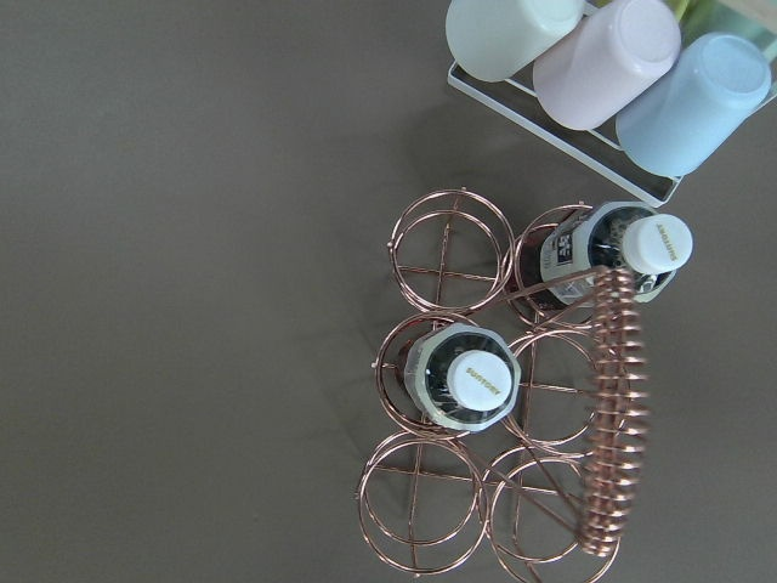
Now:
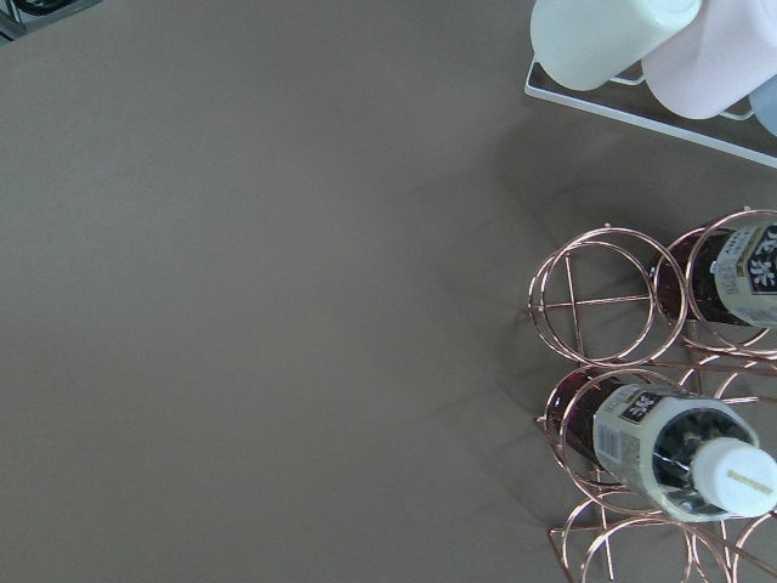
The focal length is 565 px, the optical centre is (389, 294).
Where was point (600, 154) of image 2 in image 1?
[497, 150]
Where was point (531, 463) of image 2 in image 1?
[369, 403]
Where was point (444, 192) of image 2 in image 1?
[355, 147]
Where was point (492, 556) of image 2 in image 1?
[313, 478]
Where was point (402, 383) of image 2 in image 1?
[272, 306]
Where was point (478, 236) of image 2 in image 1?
[375, 193]
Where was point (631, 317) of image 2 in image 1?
[484, 293]
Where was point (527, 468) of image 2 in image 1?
[364, 406]
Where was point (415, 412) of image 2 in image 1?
[278, 335]
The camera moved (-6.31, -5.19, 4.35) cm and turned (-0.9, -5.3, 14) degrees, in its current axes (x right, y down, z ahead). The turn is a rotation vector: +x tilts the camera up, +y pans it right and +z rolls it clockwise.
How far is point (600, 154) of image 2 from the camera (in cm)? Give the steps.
In image 1: (497, 150)
Lens distortion: small
Without the rotation = (497, 150) rotated by (0.9, 5.3, -14) degrees = (512, 109)
Disparity in x = 512 - 600 = -88 px
Pixels from centre = 512 - 389 = 123 px
Depth = (focal length · move right - pixels from centre · move ahead) / disparity = (565 · (-6.31) - 123 · 4.35) / (-88) = (-3565.15 - 535.05) / (-88) = -4100.2 / (-88) = 46.6 cm
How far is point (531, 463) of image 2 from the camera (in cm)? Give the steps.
In image 1: (369, 403)
Lens distortion: small
Without the rotation = (369, 403) rotated by (0.9, 5.3, -14) degrees = (447, 389)
Disparity in x = 447 - 531 = -84 px
Pixels from centre = 447 - 389 = 58 px
Depth = (focal length · move right - pixels from centre · move ahead) / disparity = (565 · (-6.31) - 58 · 4.35) / (-84) = (-3565.15 - 252.3) / (-84) = -3817.45 / (-84) = 45.4 cm
